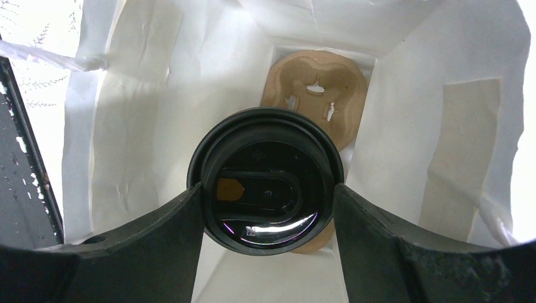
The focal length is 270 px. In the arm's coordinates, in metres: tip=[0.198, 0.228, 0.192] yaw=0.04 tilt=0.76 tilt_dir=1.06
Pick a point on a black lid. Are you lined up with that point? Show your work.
Black lid: at (267, 164)
Going straight down, the gripper lands at: (269, 188)
Gap right in the image ≈ -0.003 m
Gap up in the image ≈ 0.015 m
Image right, in the arm's axes = (cos(yaw), sin(yaw)) = (cos(0.04), sin(0.04)) = (0.999, 0.040)
Image up, in the arm's axes = (-sin(yaw), cos(yaw)) = (-0.040, 0.999)
Move = gap right × image right + gap up × image up = -0.003 × (0.999, 0.040) + 0.015 × (-0.040, 0.999) = (-0.004, 0.015) m
Goal = tip + move = (0.198, 0.228) + (-0.004, 0.015) = (0.194, 0.243) m
Distance to move = √((-0.004)² + 0.015²) = 0.016 m
Lined up (within 0.02 m)? 0.016 < 0.02, so yes
